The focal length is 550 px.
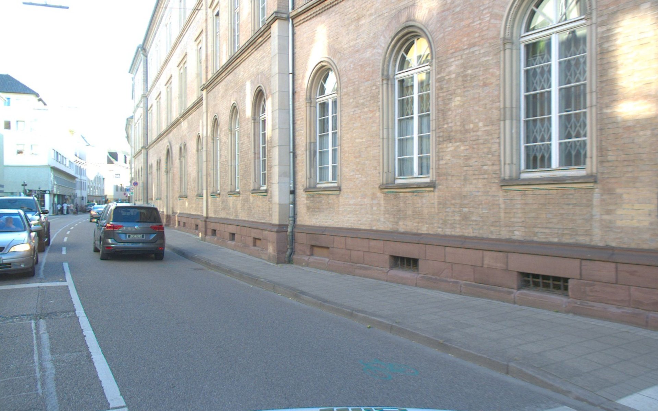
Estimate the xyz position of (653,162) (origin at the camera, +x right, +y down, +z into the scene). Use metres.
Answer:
(3.83, -0.45, 6.64)

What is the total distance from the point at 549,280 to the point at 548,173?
1473mm

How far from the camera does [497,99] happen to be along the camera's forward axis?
859 cm

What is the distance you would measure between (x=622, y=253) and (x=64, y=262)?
13257mm

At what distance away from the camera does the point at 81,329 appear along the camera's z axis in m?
7.02

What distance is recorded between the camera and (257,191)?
15.7 meters

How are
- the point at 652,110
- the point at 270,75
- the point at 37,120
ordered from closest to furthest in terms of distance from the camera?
the point at 652,110
the point at 270,75
the point at 37,120

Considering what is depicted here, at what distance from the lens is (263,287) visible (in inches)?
444

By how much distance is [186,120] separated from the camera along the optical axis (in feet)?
95.0

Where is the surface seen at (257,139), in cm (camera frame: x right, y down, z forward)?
(-225, -177, 1624)

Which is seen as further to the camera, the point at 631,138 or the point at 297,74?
the point at 297,74

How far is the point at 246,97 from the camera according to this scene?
16840 millimetres

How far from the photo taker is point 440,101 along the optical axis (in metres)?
9.59

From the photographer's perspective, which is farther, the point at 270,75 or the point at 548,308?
the point at 270,75

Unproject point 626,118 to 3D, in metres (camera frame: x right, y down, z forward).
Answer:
(3.64, -0.99, 6.89)

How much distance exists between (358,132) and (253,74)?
578 cm

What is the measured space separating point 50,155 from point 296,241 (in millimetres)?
72168

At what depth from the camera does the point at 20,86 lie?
74.3 meters

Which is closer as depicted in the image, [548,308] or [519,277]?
[548,308]

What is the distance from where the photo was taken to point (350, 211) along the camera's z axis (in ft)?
39.0

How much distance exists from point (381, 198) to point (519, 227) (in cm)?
332

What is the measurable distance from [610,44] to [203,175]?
20205 mm

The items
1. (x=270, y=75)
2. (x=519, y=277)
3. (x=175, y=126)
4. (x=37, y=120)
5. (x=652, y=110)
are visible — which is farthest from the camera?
(x=37, y=120)
